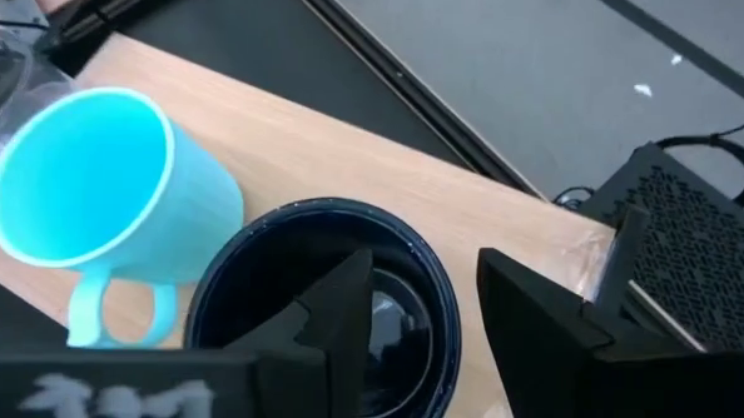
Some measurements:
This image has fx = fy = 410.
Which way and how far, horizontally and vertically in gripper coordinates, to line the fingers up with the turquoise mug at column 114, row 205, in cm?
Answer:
left by 15.5 centimetres and down by 2.5 centimetres
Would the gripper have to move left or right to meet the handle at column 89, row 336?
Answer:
left
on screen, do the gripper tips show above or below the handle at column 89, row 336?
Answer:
above
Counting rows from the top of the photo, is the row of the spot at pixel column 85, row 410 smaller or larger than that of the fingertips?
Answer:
larger
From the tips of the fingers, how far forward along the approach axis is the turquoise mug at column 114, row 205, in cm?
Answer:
approx. 10.3 centimetres
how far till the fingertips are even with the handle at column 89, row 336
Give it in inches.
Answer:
approx. 1.3 inches
